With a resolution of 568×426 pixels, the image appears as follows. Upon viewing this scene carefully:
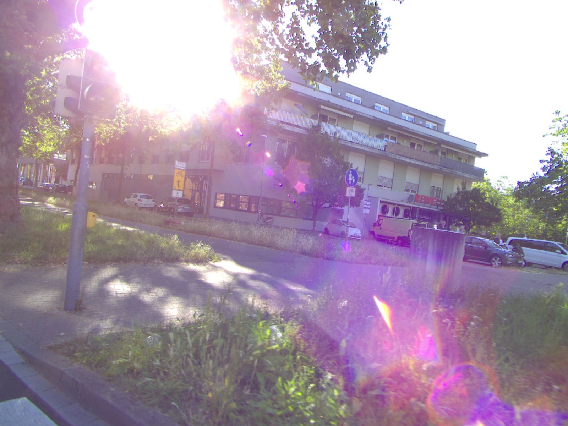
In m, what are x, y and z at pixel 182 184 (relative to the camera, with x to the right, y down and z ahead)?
(-4.70, -1.29, 16.73)

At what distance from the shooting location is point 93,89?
436 cm

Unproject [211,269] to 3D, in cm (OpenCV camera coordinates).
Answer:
(-161, 123, 794)

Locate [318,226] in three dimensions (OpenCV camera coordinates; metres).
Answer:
(3.31, 1.20, 32.50)

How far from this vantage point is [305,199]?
104 feet

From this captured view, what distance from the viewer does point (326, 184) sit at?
2708cm

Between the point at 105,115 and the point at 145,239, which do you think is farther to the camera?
the point at 145,239

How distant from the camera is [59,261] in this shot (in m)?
7.18

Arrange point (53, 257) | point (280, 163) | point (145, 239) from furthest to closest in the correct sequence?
1. point (280, 163)
2. point (145, 239)
3. point (53, 257)

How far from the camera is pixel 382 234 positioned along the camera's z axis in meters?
30.4

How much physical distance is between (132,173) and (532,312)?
50562 millimetres

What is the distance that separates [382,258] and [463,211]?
26494mm

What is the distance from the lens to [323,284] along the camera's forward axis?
24.5ft

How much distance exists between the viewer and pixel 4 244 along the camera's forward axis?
7.41 meters

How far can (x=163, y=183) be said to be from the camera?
4250 cm

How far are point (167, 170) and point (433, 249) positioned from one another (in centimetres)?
4004

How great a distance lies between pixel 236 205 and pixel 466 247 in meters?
27.1

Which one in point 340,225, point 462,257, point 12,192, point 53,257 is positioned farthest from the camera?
point 340,225

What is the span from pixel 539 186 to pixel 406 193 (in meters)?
11.9

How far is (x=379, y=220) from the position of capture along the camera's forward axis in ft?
102

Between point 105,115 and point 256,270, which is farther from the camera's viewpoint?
point 256,270

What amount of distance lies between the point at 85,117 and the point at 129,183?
4891cm

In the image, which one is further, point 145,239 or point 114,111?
point 145,239
